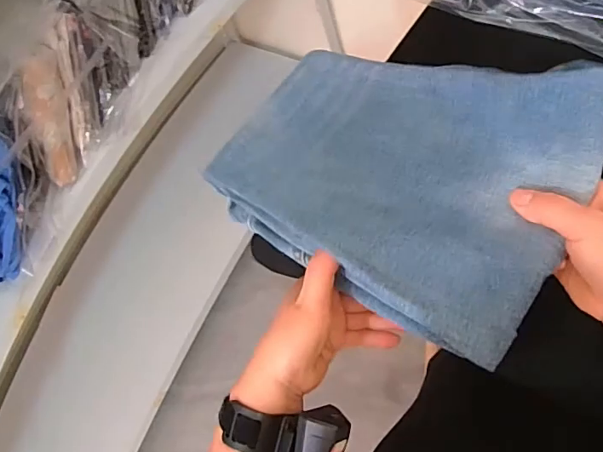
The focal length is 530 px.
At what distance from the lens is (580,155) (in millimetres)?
306

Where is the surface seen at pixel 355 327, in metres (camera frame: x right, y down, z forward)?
(0.042, 0.082, 0.419)

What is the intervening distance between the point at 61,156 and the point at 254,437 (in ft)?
1.697

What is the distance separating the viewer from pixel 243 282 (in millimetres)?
1204

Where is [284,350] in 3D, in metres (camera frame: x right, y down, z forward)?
(-0.015, 0.088, 0.365)

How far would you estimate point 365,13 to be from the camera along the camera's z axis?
1130 millimetres

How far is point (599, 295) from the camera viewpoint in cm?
28.9

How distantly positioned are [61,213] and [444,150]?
1.948 feet

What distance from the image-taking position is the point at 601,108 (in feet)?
0.974

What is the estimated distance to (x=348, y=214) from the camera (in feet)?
1.217

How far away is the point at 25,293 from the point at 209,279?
1.690 feet

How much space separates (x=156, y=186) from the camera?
1.175 metres

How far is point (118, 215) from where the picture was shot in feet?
3.943

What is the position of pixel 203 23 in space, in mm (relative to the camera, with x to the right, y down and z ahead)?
(-182, -336, 843)

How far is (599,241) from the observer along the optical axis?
0.280m
